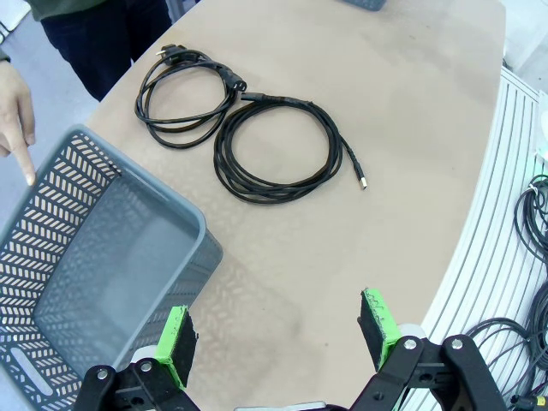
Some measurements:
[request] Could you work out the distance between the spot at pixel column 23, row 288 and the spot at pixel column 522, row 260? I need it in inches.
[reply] 35.0 in
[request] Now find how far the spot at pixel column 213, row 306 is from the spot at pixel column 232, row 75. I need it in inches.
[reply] 12.3 in
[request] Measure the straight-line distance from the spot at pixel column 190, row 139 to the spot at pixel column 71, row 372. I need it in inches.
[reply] 15.1 in
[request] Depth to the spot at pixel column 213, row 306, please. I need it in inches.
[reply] 14.2 in
